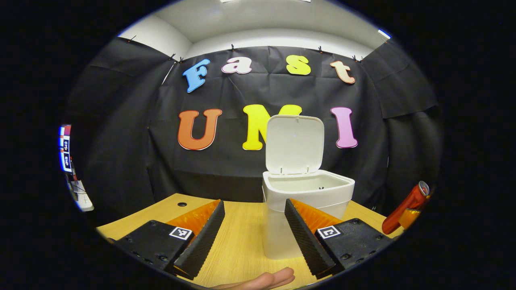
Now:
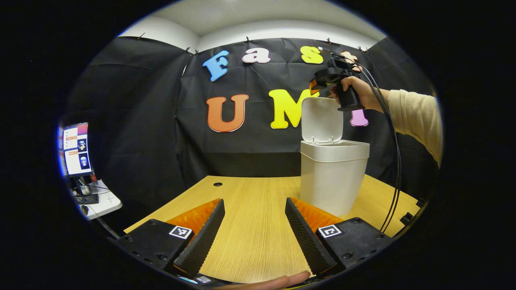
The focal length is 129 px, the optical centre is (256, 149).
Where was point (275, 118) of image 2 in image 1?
[248, 138]
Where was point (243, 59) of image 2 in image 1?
[223, 68]
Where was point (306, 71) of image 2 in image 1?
[289, 84]
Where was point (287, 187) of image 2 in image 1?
[253, 216]
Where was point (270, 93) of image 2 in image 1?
[245, 109]
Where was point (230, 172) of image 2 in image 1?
[197, 192]
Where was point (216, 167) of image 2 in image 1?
[184, 186]
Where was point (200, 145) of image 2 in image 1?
[168, 161]
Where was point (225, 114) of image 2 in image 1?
[195, 130]
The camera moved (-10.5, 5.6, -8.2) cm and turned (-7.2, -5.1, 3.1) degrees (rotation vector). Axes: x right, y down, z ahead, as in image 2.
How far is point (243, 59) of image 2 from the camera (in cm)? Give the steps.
In image 1: (223, 68)
Lens distortion: too large to triangulate
Depth: about 74.2 cm
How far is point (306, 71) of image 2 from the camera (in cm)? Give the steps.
In image 1: (289, 84)
Lens distortion: too large to triangulate
Depth: about 72.1 cm
